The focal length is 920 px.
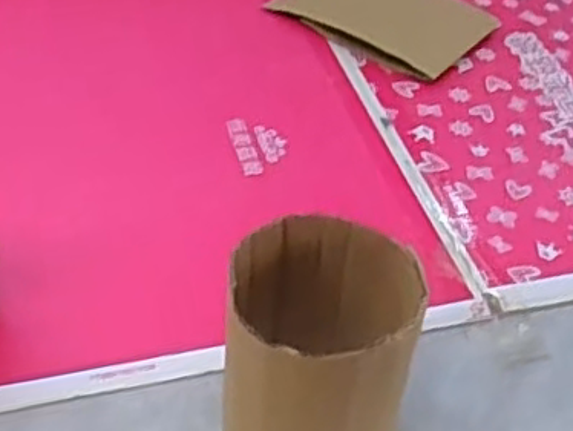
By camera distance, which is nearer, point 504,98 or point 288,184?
point 288,184

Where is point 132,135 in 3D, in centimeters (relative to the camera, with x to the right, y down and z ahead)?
(-10.2, -5.3, 61.8)

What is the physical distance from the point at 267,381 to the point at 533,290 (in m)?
0.229

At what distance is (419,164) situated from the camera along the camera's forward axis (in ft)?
2.054

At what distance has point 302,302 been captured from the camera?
45.2cm

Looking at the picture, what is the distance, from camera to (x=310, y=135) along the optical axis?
637mm

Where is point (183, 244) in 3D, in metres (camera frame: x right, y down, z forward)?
(-0.061, 0.017, 0.547)

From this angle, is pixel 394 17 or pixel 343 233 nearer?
pixel 343 233

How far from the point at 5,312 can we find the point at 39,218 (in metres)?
0.070

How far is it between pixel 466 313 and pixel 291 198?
0.135m

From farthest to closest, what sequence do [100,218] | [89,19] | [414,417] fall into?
1. [89,19]
2. [100,218]
3. [414,417]

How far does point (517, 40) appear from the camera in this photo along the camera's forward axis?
2.488 feet

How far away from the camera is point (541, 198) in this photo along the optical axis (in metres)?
0.608

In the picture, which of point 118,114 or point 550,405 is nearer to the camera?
point 550,405

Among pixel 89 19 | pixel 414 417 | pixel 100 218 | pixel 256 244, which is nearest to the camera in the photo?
pixel 256 244

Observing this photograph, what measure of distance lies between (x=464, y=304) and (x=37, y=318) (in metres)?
0.242

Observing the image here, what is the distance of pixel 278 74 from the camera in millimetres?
692

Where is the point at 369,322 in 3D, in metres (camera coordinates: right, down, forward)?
(0.041, 0.052, 0.444)

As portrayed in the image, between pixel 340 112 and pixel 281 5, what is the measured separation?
15.0 centimetres

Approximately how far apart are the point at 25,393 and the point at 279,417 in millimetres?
153

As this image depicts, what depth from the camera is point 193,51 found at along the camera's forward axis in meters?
0.707

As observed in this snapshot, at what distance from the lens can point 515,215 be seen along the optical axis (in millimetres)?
592

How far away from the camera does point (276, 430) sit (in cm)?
39.1
